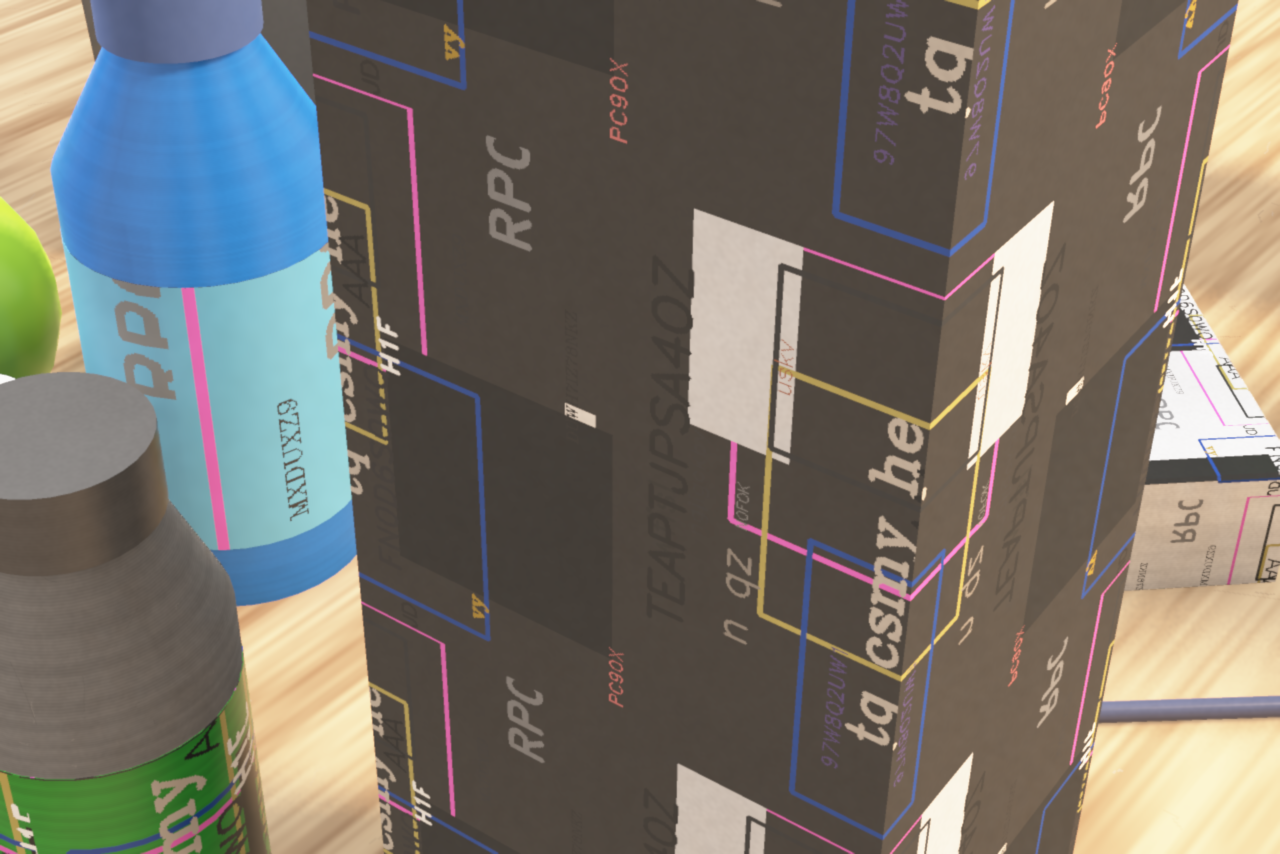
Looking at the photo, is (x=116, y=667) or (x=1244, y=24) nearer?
(x=116, y=667)

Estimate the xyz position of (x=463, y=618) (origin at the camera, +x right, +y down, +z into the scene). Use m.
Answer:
(-0.022, 0.024, 0.249)

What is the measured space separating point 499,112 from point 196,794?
0.449 feet

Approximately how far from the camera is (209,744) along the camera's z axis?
0.971 feet

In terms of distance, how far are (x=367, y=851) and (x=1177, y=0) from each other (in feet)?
0.72

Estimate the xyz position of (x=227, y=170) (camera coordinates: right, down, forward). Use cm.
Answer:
(-7.4, -4.6, 36.3)

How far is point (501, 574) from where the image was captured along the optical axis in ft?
0.79

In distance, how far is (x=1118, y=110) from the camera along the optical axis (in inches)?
8.00

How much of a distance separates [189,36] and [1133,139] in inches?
7.81

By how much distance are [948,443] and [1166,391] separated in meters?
0.25

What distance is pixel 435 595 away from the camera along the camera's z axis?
0.25 metres

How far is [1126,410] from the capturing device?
243 millimetres

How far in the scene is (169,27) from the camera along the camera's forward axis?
353 millimetres

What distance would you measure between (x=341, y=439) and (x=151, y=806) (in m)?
0.13

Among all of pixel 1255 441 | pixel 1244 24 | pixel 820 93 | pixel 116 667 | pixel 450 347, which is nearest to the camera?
pixel 820 93

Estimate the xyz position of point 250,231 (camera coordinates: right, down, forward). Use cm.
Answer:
(-7.1, -3.5, 36.7)

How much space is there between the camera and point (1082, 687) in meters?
0.27

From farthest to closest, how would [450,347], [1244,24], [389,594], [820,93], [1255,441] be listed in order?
[1244,24], [1255,441], [389,594], [450,347], [820,93]

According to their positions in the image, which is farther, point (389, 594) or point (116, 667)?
point (116, 667)

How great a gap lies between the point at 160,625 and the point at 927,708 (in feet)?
0.38

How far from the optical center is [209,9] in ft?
1.16

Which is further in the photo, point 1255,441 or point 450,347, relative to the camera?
point 1255,441

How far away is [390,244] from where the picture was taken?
0.734ft
